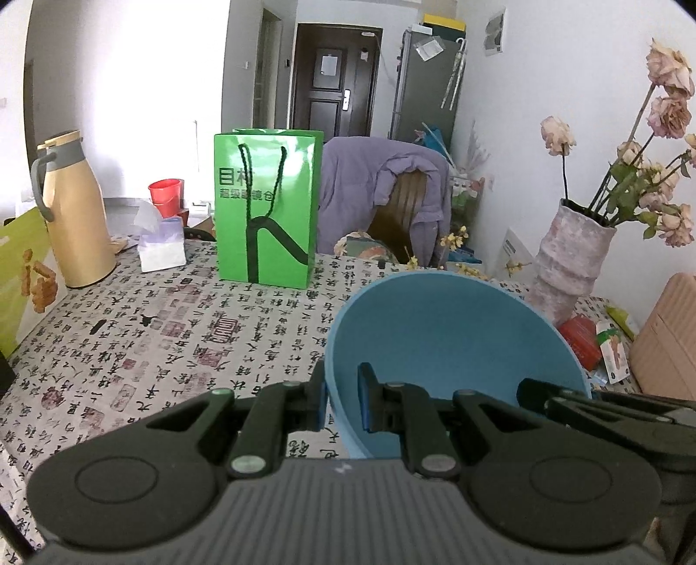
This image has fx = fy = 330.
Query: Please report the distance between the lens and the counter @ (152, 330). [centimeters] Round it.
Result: Approx. 48cm.
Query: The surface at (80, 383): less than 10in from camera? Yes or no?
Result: No.
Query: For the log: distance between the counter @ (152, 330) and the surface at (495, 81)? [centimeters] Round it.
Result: Approx. 240cm.
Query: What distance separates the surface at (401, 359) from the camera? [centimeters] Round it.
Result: Approx. 22cm.
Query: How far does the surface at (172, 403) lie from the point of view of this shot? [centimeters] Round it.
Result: Approx. 38cm.
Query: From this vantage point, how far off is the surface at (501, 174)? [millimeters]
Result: Approx. 1712mm.
